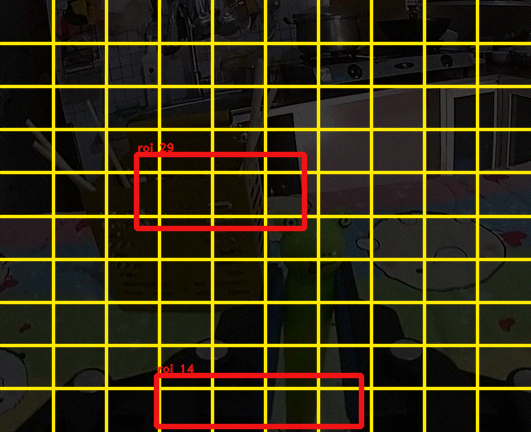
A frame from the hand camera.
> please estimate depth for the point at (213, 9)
~1.45 m.
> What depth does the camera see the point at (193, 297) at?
~0.36 m.
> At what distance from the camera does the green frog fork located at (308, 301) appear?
~0.12 m.
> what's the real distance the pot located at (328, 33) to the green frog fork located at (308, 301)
~1.38 m.
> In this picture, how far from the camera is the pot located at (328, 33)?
~1.31 m.
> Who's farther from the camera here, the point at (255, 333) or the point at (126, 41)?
The point at (126, 41).
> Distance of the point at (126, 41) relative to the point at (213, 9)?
~0.38 m.
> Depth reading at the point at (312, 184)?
~1.35 m.
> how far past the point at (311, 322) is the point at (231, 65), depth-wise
~1.47 m.
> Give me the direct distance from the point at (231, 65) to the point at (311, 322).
~1.61 m.
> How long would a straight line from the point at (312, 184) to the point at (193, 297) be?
~1.03 m.
